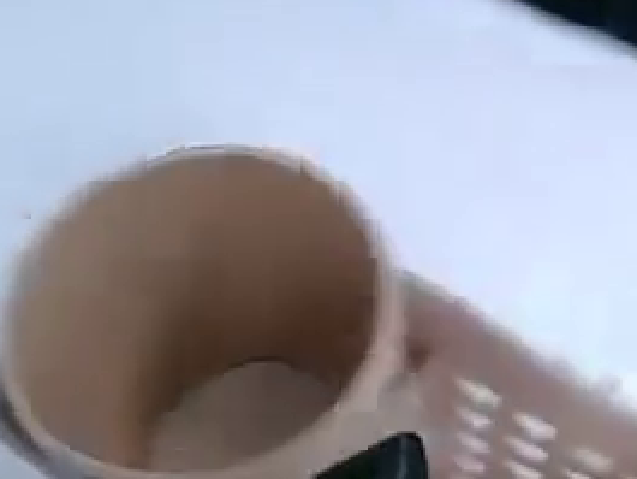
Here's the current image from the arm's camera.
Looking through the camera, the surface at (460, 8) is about 49.2 cm away.
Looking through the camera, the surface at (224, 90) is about 47.5 cm away.
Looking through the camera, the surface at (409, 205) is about 43.8 cm away.
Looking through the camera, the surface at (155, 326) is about 26.8 cm away.
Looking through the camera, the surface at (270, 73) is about 47.9 cm away.
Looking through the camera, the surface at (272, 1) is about 50.2 cm away.
